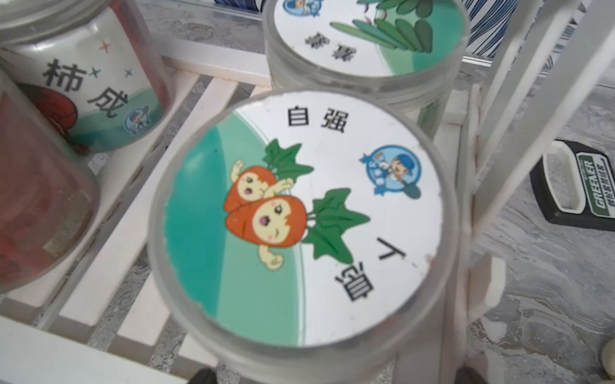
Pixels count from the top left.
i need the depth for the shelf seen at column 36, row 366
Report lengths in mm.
around 154 mm
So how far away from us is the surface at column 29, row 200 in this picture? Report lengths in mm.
around 165 mm
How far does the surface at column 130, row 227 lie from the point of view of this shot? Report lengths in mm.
around 197 mm
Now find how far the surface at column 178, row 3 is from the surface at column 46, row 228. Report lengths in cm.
around 48.0 cm
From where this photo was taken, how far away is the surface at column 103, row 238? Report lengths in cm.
around 19.9 cm
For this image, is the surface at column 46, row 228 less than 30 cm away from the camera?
yes
